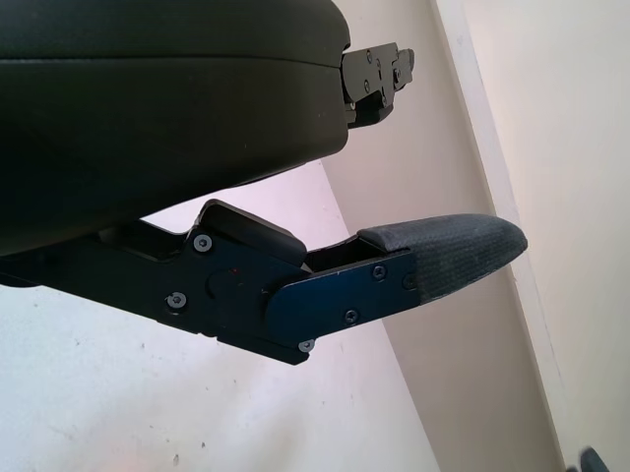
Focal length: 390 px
Query: Which of these is closer to the viewer: the spot at pixel (608,156) or the spot at pixel (611,374)?
Result: spot at pixel (608,156)
Query: Which is further off, the spot at pixel (146,420) or the spot at pixel (541,250)?
Result: spot at pixel (541,250)
Query: Is the distance from the camera to the spot at pixel (554,259) smaller than the distance from the camera to the spot at pixel (150,340)?
Result: No
Query: What's the distance between the spot at pixel (531,414) and the spot at pixel (541,250) (metres)? A rough figure will do. Leave out the unit.
Result: 0.30
Query: More than 0.3 meters between the camera and the spot at pixel (531,414)?
Result: Yes
Query: What is the true 3D distance from the spot at pixel (608,156) to the spot at pixel (150,340) (metres)? A rough figure will do. Leave out the unit.
Result: 0.59
